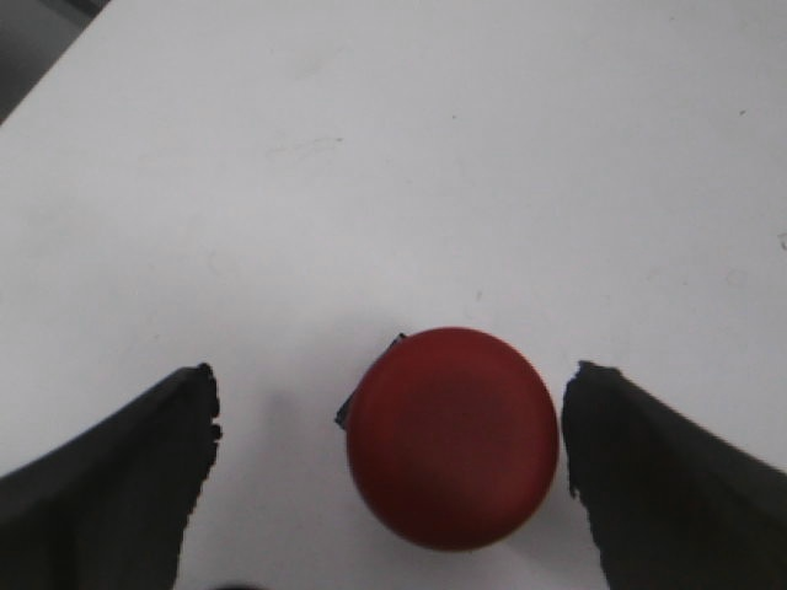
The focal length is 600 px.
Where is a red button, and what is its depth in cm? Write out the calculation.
Location: (451, 424)
Opposite edges: (375, 362), (529, 515)
Span in pixels = √((529 - 375)² + (515 - 362)²) = 217 px
Real span ≈ 3.8 cm
Depth = focal length · real span / span in pixels = 600 · 3.8 / 217 = 10.5 cm
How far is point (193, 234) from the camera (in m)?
0.189
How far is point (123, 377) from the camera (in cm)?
17.9
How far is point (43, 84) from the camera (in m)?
0.196
